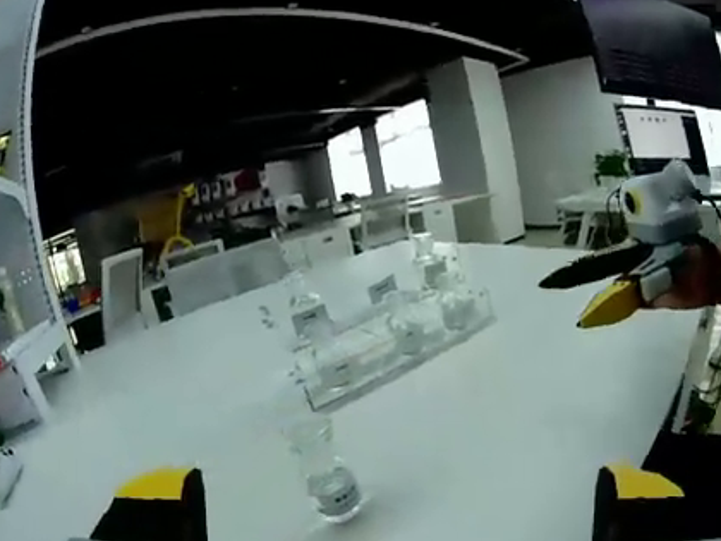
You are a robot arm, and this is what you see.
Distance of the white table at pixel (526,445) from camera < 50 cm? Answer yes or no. Yes.
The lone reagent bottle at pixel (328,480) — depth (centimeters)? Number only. 24.3
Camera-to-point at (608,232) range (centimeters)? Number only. 209.4
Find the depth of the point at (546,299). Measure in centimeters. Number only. 61.7
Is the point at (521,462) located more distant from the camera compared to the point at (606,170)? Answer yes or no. No.
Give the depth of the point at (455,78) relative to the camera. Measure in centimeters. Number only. 420.3
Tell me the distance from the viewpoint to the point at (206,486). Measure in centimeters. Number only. 31.3
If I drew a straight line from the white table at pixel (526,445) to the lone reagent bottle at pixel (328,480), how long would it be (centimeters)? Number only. 18.4
